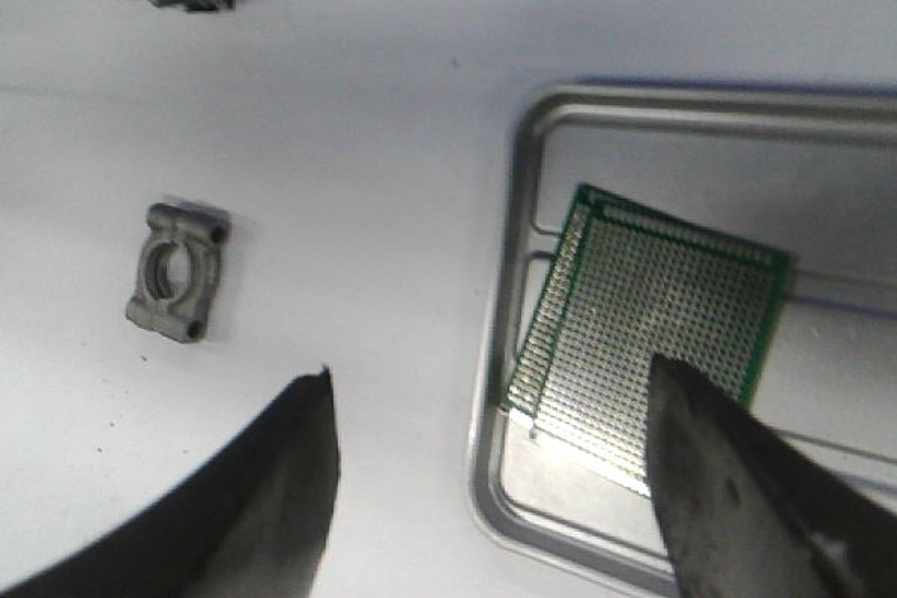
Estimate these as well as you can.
Taken left-right from the claw, the tray @ column 846, row 181 is located 0.096 m to the right.
Taken left-right from the claw, the grey clamp block @ column 169, row 308 is located 0.132 m to the left.
In the pointing direction, the distance still to close between the jaws and the tray @ column 846, row 181 is 0.095 m.
